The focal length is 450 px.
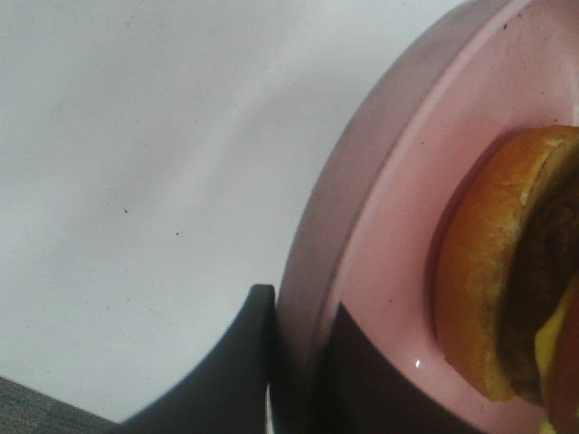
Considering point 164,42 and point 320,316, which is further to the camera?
point 164,42

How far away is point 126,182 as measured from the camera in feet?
0.77

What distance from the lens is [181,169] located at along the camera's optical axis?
9.84 inches

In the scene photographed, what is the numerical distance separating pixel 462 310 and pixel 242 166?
0.549 feet

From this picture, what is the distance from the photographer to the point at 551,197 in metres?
0.13

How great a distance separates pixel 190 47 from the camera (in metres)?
0.24

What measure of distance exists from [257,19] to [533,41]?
0.557ft

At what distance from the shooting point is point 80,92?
0.21m

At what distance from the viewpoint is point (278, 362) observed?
9.3 centimetres

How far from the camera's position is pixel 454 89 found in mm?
118

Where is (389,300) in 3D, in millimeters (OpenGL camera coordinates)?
(29, -29, -130)

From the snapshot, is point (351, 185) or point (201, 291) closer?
point (351, 185)

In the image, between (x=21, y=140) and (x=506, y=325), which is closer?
(x=506, y=325)

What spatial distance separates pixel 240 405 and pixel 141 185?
7.52 inches

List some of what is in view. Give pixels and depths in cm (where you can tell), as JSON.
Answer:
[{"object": "burger", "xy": [506, 270], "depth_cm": 12.7}, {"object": "pink plate", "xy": [380, 208]}]

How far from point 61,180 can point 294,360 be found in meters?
0.17

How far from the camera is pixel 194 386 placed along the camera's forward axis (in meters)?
0.07

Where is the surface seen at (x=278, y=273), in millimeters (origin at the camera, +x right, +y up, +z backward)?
(-8, -49, -304)
